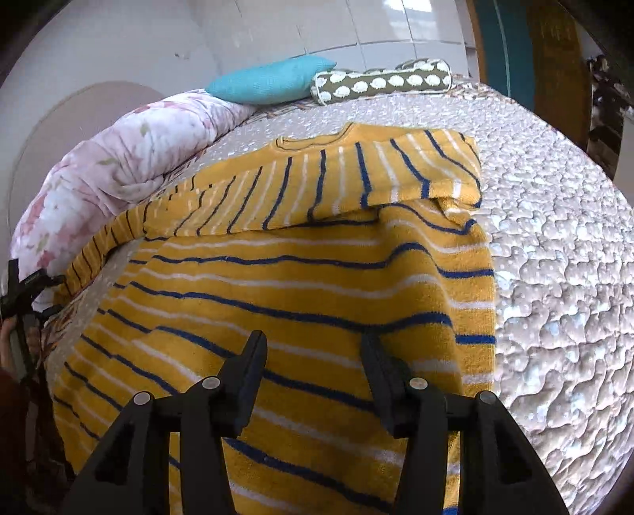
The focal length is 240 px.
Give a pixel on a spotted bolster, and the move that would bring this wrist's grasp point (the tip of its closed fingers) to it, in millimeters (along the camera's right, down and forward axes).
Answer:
[380, 81], offset (186, -559, 367)

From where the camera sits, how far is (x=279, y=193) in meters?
0.227

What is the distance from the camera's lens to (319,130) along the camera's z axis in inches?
15.79

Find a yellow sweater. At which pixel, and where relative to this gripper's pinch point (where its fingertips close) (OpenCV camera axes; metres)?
[301, 285], offset (-0.008, -0.028, 0.026)

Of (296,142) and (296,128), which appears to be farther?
(296,128)

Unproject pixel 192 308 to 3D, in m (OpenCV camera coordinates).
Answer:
(-0.092, 0.028, 0.169)

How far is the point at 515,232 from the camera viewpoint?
138 millimetres

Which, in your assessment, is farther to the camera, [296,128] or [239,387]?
[296,128]

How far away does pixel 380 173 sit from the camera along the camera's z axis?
0.609ft

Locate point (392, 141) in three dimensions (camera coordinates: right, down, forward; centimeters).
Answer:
(8.9, -14.7, 23.6)

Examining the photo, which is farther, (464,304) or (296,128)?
(296,128)

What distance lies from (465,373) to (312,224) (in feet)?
0.498

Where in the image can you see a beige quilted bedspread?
(555, 258)

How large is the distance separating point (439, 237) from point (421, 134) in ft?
0.502

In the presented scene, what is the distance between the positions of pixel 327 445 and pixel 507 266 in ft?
0.498

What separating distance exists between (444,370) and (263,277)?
13.0 cm

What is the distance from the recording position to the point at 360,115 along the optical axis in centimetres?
40.8

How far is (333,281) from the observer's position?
5.87 inches

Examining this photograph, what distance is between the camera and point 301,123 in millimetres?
474

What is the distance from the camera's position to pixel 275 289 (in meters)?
0.160

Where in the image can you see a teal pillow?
(270,83)
